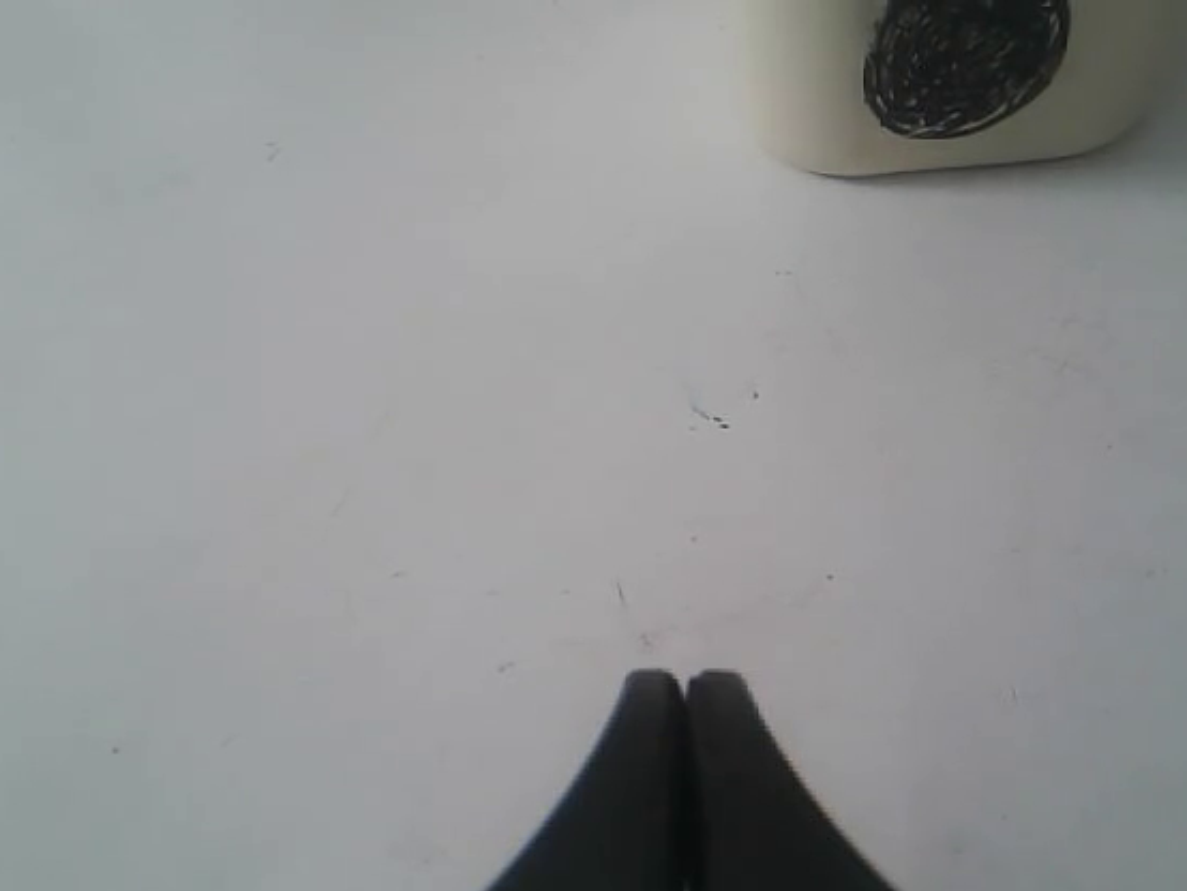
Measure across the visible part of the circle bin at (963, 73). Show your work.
Real size ≈ 14.8 cm
Edges: (748, 87), (1153, 87)
Size in pixels = 1153 - 748 = 405 px
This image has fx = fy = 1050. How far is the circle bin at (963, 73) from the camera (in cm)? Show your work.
Distance = focal length * real size / size in pixels = 1050 * 14.8 / 405 = 38.4 cm
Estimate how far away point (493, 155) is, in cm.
44.7
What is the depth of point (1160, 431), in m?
0.308
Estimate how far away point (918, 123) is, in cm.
38.2
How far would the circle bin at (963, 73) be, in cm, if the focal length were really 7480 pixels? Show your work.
Distance = focal length * real size / size in pixels = 7480 * 14.8 / 405 = 273.3 cm
